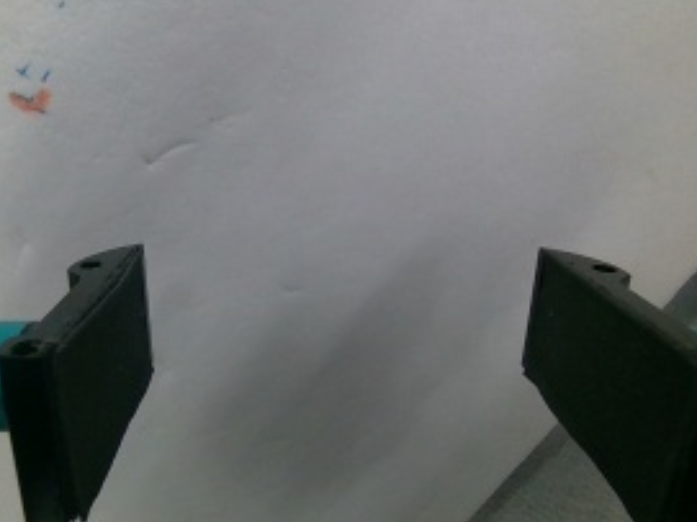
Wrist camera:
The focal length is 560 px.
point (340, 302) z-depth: 5 in
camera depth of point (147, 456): 5 in
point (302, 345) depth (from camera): 5 in
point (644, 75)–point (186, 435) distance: 5 in
